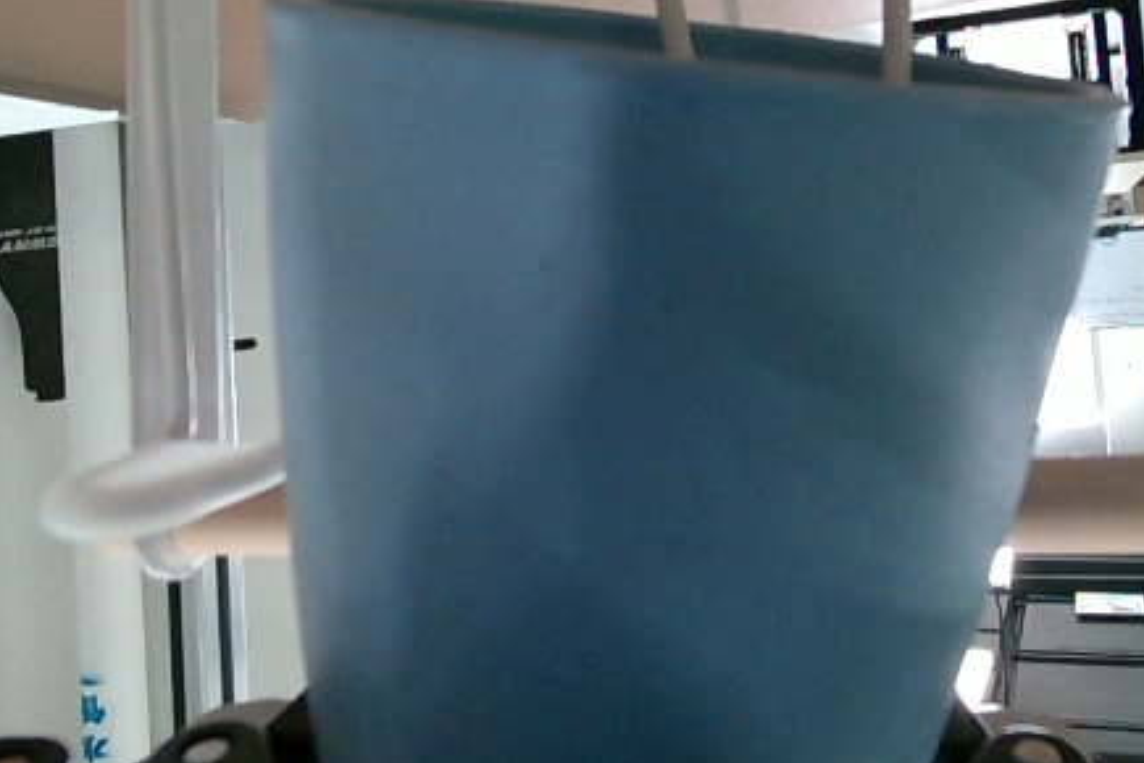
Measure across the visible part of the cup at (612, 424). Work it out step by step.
True size ~ 7.2 cm
Endpoints: (282, 424), (1034, 424)
Apparent size = 1034 - 282 = 752 px
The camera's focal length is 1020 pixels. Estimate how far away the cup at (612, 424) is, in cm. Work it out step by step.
Distance from the camera = focal length * true size / apparent size = 1020 * 7.2 / 752 = 9.8 cm
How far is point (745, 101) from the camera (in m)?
0.08
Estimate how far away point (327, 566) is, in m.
0.10
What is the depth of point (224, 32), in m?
0.47
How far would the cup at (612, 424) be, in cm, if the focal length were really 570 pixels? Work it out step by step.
Distance from the camera = focal length * true size / apparent size = 570 * 7.2 / 752 = 5.5 cm
